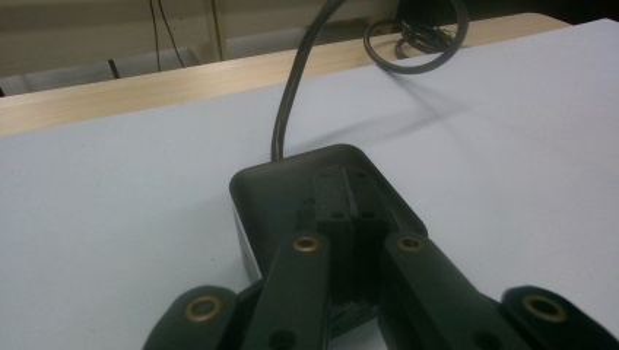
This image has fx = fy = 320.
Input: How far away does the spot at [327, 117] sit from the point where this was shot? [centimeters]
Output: Roughly 25.2cm.
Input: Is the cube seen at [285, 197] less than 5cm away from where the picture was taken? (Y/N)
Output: N.
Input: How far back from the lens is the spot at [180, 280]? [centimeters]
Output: Roughly 15.4cm.
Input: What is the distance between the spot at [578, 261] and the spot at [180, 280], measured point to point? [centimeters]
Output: Roughly 21.1cm.
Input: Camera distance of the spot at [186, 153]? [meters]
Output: Roughly 0.216m.
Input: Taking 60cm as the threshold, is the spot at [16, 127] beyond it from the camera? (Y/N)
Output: N.
